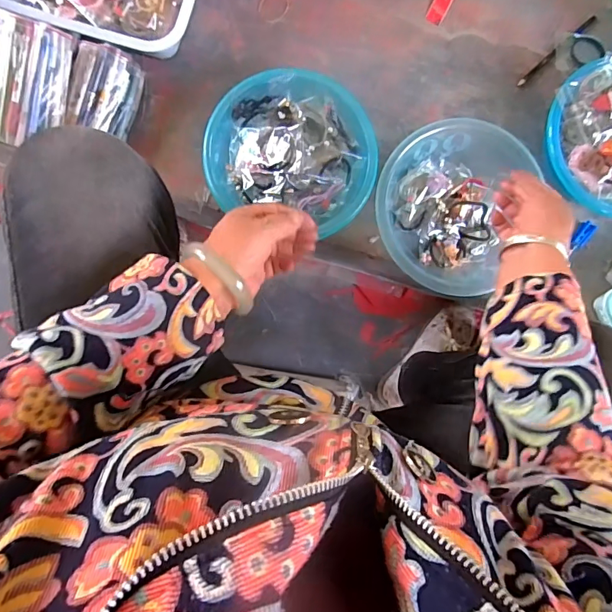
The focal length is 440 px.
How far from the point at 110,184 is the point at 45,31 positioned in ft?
1.028

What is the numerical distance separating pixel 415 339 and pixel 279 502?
2.387ft

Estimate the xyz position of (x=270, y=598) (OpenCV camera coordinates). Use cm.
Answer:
(-1.1, 8.9, 13.5)

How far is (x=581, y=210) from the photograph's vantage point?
673mm

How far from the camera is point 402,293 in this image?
2.808 feet

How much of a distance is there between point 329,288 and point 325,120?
321 mm

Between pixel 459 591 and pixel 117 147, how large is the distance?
407mm

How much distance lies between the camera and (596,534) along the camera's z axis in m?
0.260

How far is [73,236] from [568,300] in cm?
41.9

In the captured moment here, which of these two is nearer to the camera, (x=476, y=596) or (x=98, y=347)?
(x=476, y=596)

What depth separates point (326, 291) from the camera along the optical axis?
0.838 m

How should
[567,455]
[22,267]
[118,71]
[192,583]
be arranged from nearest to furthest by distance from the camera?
1. [192,583]
2. [567,455]
3. [22,267]
4. [118,71]

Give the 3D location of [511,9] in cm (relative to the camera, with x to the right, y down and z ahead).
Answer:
(32.8, -47.2, 68.5)

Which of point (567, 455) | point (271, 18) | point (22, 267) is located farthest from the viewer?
point (271, 18)

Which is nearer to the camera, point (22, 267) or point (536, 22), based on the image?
point (22, 267)

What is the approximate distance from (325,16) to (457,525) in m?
0.703

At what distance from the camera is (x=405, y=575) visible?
0.522 feet

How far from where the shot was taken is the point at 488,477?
32.9cm

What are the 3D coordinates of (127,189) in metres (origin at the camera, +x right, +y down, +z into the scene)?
(-0.156, -0.103, 0.394)

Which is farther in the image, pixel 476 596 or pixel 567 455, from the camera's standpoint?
pixel 567 455

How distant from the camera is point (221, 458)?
225mm

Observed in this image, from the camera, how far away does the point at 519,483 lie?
312mm

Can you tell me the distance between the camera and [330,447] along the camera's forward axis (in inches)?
8.70
